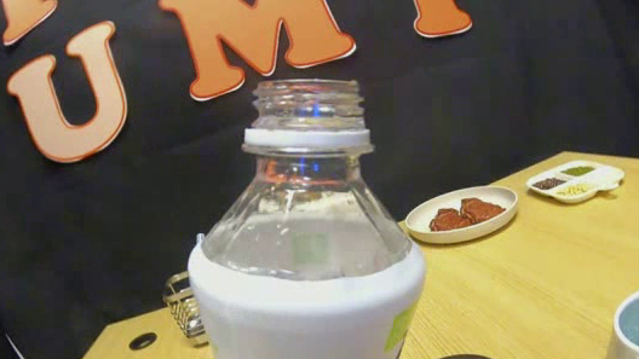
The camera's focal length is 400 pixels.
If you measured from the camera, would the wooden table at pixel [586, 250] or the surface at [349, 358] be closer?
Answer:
The surface at [349, 358].
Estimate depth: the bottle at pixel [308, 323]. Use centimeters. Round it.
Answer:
8 cm.
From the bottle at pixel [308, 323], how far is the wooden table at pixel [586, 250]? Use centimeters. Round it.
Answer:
48 cm.
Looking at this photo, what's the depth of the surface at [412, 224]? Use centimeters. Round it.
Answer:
68 cm.
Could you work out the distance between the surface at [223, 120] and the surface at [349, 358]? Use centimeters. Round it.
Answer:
72 cm.
